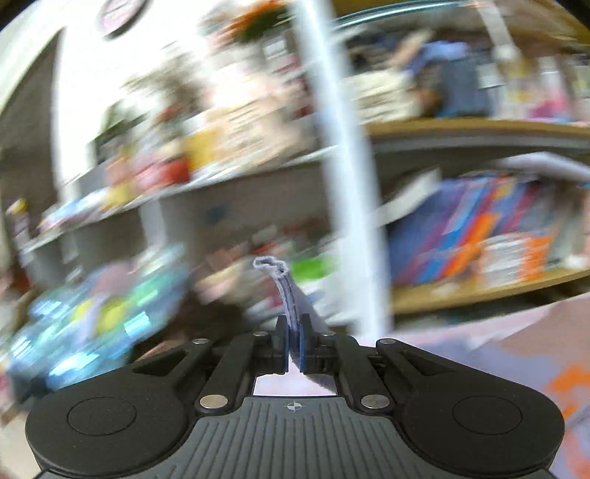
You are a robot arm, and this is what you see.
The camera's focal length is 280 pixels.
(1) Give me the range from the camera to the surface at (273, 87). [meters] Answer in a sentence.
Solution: The distance between the camera and the surface at (273, 87) comes out to 0.348 m.
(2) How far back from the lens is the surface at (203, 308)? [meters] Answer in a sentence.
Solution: The z-distance from the camera to the surface at (203, 308) is 0.397 m.
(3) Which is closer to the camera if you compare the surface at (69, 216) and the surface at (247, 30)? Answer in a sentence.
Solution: Between the surface at (69, 216) and the surface at (247, 30), the one that comes first in depth is the surface at (247, 30).
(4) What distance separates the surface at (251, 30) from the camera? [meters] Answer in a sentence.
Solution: The camera depth at the surface at (251, 30) is 0.479 m.
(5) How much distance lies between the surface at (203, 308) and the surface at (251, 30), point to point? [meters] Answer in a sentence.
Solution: In the real scene, the surface at (203, 308) and the surface at (251, 30) are separated by 0.612 m, point to point.
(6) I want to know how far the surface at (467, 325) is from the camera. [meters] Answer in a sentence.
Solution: The surface at (467, 325) lies at roughly 0.374 m from the camera.
